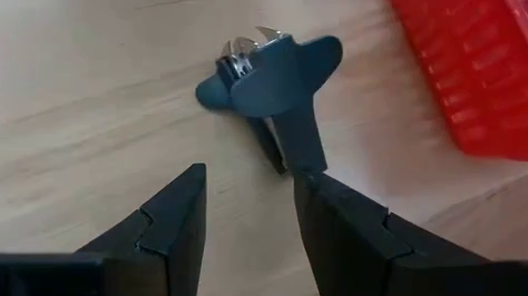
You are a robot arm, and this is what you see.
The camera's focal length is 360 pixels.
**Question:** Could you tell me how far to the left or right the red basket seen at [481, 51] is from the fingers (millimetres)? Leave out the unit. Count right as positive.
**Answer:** 75

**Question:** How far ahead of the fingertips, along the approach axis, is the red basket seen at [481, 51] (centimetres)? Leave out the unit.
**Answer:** 2

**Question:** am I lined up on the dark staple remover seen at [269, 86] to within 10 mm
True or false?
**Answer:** false

